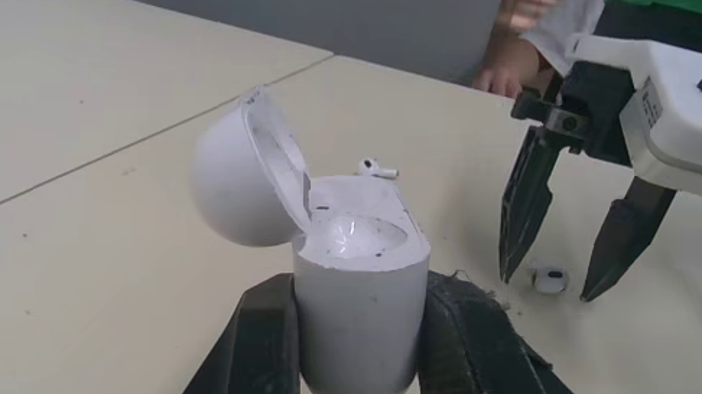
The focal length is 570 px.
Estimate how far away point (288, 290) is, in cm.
8.6
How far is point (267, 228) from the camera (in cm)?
8.2
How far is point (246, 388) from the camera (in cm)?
6.6
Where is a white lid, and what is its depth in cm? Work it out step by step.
Pixel: (250, 181)
Endpoints: (220, 120), (281, 242)
Size in the image = √((281 − 220)² + (242 − 120)²) = 136 px
True size ≈ 2.0 cm
Depth = focal length × true size ÷ size in the image = 570 × 2.0 ÷ 136 = 8.4 cm
